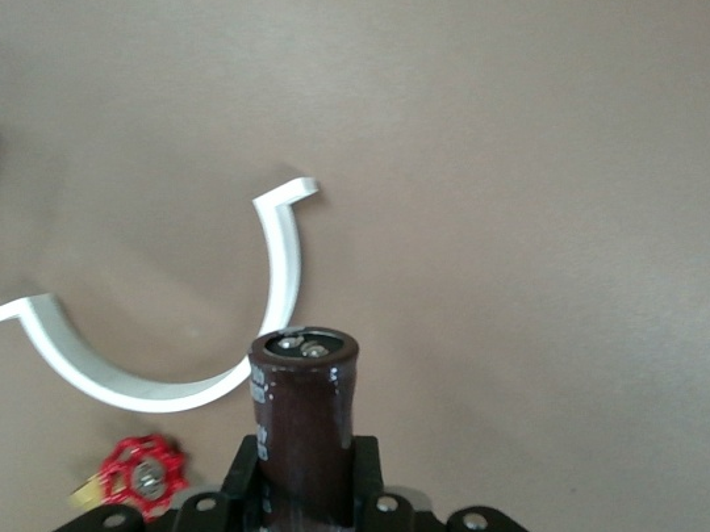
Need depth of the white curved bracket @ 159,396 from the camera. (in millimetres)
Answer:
281 millimetres
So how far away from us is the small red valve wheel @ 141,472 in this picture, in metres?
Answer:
0.274 metres
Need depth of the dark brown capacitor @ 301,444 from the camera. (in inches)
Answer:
5.1 inches
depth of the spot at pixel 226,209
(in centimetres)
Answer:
27.5 centimetres
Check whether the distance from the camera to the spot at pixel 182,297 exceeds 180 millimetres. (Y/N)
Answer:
Y
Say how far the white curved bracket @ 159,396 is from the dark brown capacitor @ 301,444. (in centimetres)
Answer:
18.2 centimetres
